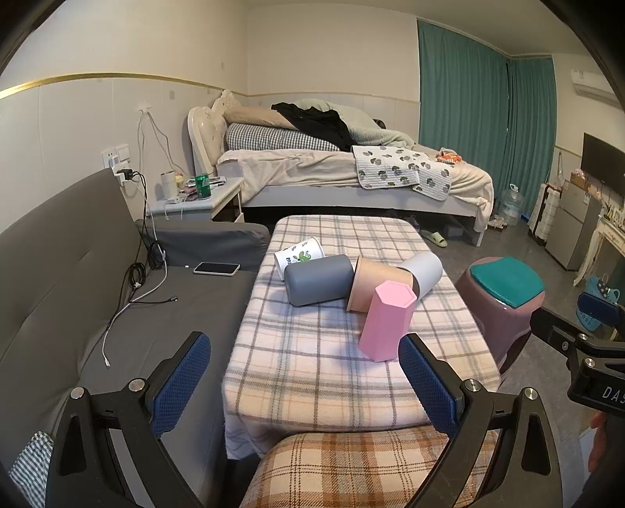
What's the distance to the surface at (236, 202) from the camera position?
1.39 m.

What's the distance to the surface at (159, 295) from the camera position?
0.70 m.

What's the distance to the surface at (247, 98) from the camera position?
2.27 m.

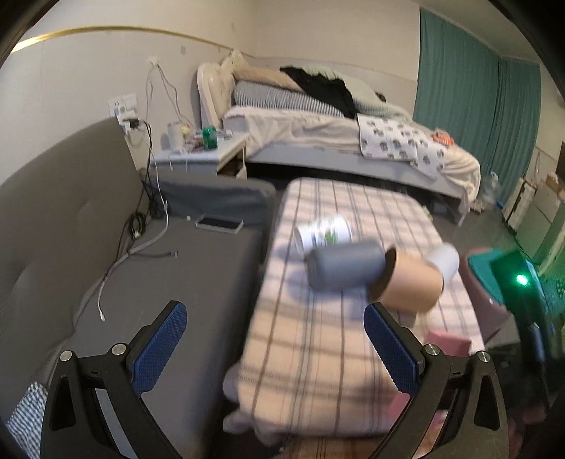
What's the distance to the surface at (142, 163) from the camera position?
0.86 m.

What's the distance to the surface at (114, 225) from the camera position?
0.58 m.

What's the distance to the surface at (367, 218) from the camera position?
0.47 m.

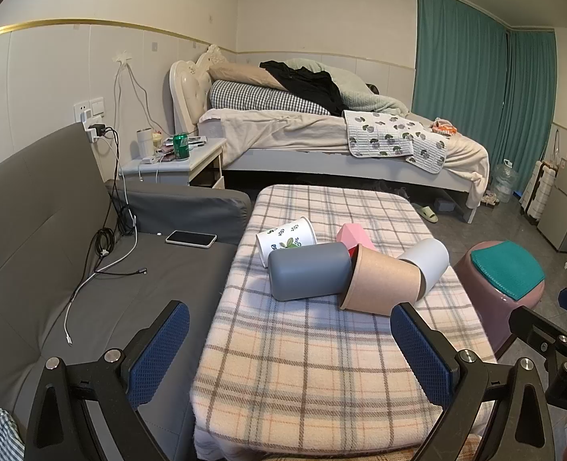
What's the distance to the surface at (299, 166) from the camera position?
1.41 m.

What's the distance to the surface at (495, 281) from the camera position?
0.40 m.

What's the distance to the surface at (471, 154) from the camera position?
1.22 m.

